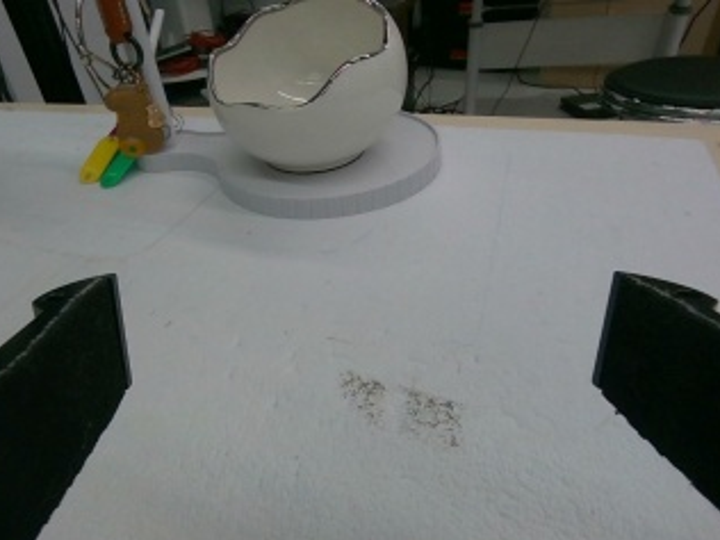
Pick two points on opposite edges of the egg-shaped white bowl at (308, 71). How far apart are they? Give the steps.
Actual span ≈ 12.8 cm
Edge pixels: (210, 86), (404, 86)
Apparent span = 404 - 210 = 194 px
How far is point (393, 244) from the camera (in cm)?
28.8
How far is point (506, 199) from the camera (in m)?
0.315
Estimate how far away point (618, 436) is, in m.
0.176
